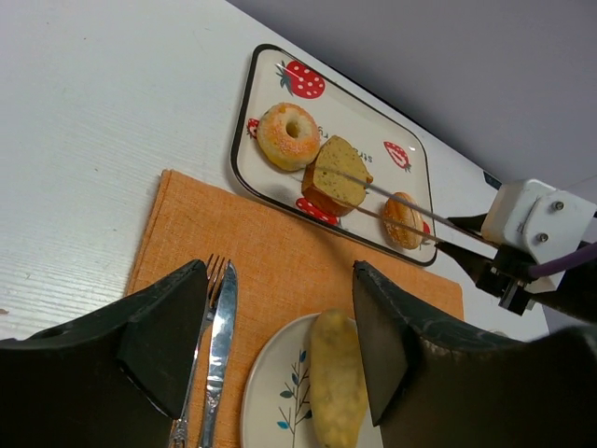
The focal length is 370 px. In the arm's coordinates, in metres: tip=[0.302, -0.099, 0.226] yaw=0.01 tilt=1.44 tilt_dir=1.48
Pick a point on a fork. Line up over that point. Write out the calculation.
Fork: pixel (216, 266)
Going straight down, the gripper lands at: (140, 351)
Error right in the image: about 0.054 m
Error up in the image: about 0.085 m
Image right, in the arm's axes = (cos(yaw), sin(yaw)) = (cos(0.01), sin(0.01)) = (1.000, 0.010)
Image up, in the arm's axes = (-sin(yaw), cos(yaw)) = (-0.010, 1.000)
Move = error right * image right + error up * image up = 0.054 * (1.000, 0.010) + 0.085 * (-0.010, 1.000) = (0.053, 0.086) m
Target = tip + move = (0.302, -0.099) + (0.053, 0.086) = (0.355, -0.013) m
Length of the move = sqrt(0.053^2 + 0.086^2) = 0.101 m
Lined up before the move (within 0.02 m)? 0.101 >= 0.02, so no
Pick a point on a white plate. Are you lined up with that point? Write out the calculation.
White plate: pixel (276, 420)
Going straight down, the gripper lands at: (140, 351)
Error right in the image: about 0.128 m
Error up in the image: about -0.048 m
Image right, in the arm's axes = (cos(yaw), sin(yaw)) = (cos(0.01), sin(0.01)) = (1.000, 0.010)
Image up, in the arm's axes = (-sin(yaw), cos(yaw)) = (-0.010, 1.000)
Move = error right * image right + error up * image up = 0.128 * (1.000, 0.010) + (-0.048) * (-0.010, 1.000) = (0.128, -0.047) m
Target = tip + move = (0.302, -0.099) + (0.128, -0.047) = (0.430, -0.146) m
Length of the move = sqrt(0.128^2 + (-0.047)^2) = 0.136 m
Lined up (within 0.02 m)? 0.136 >= 0.02, so no
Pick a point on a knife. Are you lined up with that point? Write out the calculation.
Knife: pixel (222, 329)
Going straight down, the gripper lands at: (140, 351)
Error right in the image: about 0.067 m
Error up in the image: about 0.026 m
Image right, in the arm's axes = (cos(yaw), sin(yaw)) = (cos(0.01), sin(0.01)) = (1.000, 0.010)
Image up, in the arm's axes = (-sin(yaw), cos(yaw)) = (-0.010, 1.000)
Move = error right * image right + error up * image up = 0.067 * (1.000, 0.010) + 0.026 * (-0.010, 1.000) = (0.067, 0.027) m
Target = tip + move = (0.302, -0.099) + (0.067, 0.027) = (0.369, -0.072) m
Length of the move = sqrt(0.067^2 + 0.027^2) = 0.072 m
Lined up (within 0.02 m)? 0.072 >= 0.02, so no
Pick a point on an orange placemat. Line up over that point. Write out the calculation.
Orange placemat: pixel (293, 265)
Going straight down, the gripper lands at: (140, 351)
Error right in the image: about 0.141 m
Error up in the image: about 0.107 m
Image right, in the arm's axes = (cos(yaw), sin(yaw)) = (cos(0.01), sin(0.01)) = (1.000, 0.010)
Image up, in the arm's axes = (-sin(yaw), cos(yaw)) = (-0.010, 1.000)
Move = error right * image right + error up * image up = 0.141 * (1.000, 0.010) + 0.107 * (-0.010, 1.000) = (0.140, 0.108) m
Target = tip + move = (0.302, -0.099) + (0.140, 0.108) = (0.442, 0.009) m
Length of the move = sqrt(0.140^2 + 0.108^2) = 0.177 m
Lined up before the move (within 0.02 m)? 0.177 >= 0.02, so no
